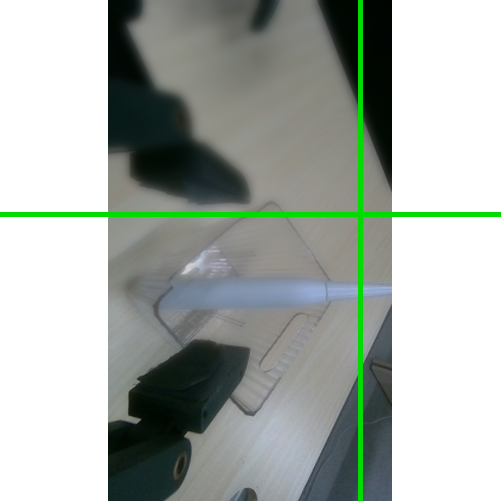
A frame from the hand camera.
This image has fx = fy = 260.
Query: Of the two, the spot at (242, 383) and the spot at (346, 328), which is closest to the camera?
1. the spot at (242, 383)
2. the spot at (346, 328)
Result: 1
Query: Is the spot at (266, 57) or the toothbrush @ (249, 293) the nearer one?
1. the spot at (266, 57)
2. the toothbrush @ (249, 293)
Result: 2
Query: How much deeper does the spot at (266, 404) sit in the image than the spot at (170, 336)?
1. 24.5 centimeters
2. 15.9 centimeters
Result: 2
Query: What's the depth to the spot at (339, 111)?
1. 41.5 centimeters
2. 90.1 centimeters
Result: 1
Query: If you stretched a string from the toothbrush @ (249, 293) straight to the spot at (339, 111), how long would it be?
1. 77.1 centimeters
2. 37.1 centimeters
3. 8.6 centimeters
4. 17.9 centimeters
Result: 2
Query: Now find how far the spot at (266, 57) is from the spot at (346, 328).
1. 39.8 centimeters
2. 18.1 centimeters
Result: 1
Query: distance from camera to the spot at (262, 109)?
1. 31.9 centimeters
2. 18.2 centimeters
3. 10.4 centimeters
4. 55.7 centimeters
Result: 1
